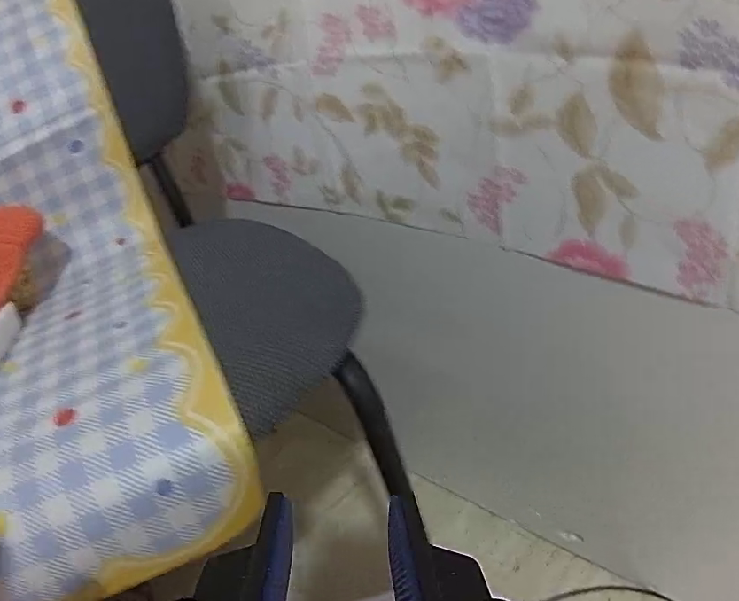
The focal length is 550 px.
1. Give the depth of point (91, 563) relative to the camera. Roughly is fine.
approx. 243 millimeters
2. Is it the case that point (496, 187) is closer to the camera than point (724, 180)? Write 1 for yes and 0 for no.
0
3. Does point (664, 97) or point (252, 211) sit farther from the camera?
point (252, 211)
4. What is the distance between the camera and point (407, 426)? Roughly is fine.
approx. 767 millimeters
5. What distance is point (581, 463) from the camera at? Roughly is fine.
approx. 561 millimeters
